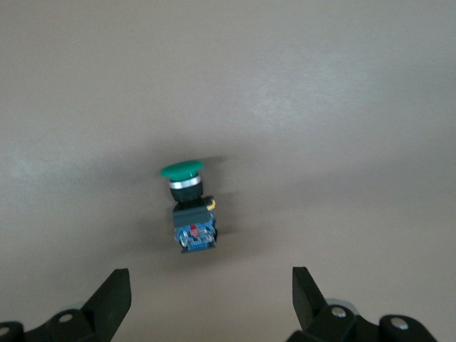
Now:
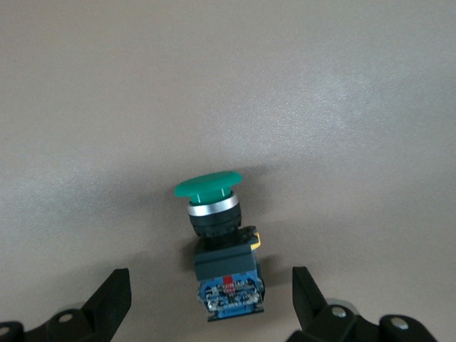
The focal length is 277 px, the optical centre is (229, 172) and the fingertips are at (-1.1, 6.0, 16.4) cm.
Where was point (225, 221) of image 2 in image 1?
[192, 192]
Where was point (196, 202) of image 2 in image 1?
[174, 180]
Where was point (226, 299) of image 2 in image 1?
[192, 239]
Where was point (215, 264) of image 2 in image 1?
[185, 218]
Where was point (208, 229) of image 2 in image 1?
[181, 197]
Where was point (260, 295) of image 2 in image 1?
[213, 237]
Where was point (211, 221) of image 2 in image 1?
[183, 192]
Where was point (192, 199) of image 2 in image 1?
[172, 178]
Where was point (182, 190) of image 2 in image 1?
[165, 173]
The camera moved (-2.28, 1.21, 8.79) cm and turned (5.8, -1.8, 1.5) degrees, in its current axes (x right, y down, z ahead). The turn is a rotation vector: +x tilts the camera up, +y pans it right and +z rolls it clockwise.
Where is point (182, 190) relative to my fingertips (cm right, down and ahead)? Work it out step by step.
Same point in image 1: (165, 173)
Lens distortion: small, but the parallax is too slight for a reliable depth
Depth ≈ 15.0 cm
Right of the camera = (x - centre x) × depth / focal length = (182 - 229) × 15.0 / 277 = -2.5 cm
Down from the camera = (y - centre y) × depth / focal length = (190 - 172) × 15.0 / 277 = 1.0 cm
From the fingertips = (right, down, depth) - fingertips = (-2.5, 1.0, 15.0) - (-1.1, 6.0, 16.4) = (-1.4, -5.0, -1.4) cm
Between the fingers? no
